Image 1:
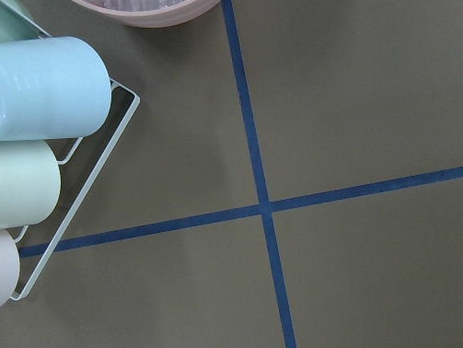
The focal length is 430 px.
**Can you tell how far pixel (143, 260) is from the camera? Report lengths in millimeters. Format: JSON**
{"result_mm": 404}

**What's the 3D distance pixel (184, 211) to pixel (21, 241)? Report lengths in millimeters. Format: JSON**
{"result_mm": 161}

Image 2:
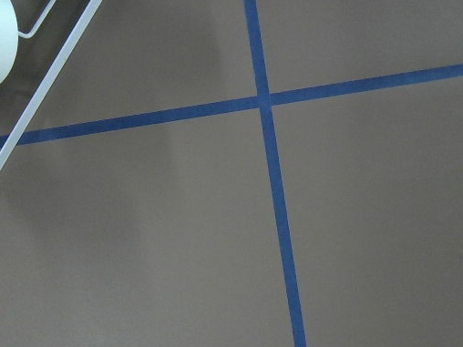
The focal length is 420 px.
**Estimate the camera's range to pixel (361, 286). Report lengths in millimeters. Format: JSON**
{"result_mm": 349}

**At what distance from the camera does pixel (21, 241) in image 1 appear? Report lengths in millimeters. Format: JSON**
{"result_mm": 410}

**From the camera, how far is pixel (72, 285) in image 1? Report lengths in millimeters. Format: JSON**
{"result_mm": 406}

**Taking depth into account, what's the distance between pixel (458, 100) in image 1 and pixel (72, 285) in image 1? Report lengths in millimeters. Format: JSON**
{"result_mm": 402}

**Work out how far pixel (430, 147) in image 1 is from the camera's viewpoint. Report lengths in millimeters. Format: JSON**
{"result_mm": 395}

